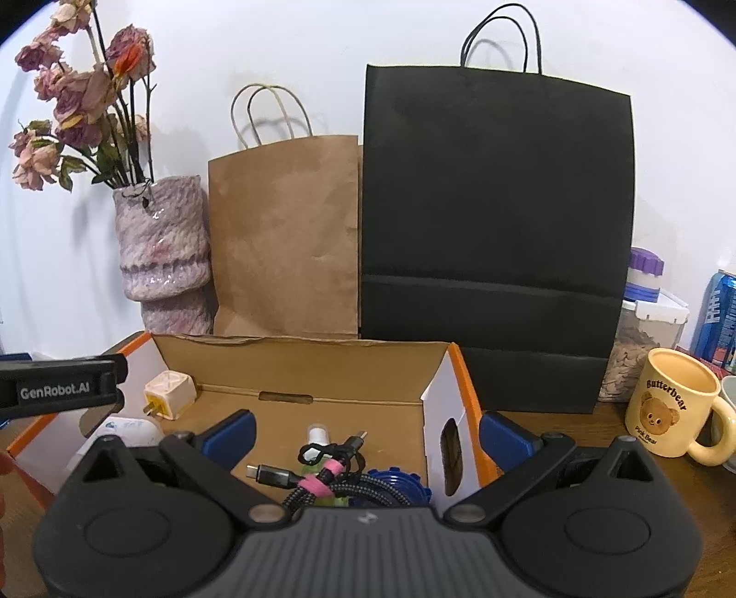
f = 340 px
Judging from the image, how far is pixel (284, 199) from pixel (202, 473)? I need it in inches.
About 13.1 in apart.

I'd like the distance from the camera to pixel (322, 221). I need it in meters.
The depth is 0.343 m.

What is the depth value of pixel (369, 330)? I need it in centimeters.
32.7 cm or so.

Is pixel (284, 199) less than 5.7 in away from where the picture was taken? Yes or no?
No

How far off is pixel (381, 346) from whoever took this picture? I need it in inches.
That's 12.3 in.

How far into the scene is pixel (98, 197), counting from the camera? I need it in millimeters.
Maybe 461 mm.

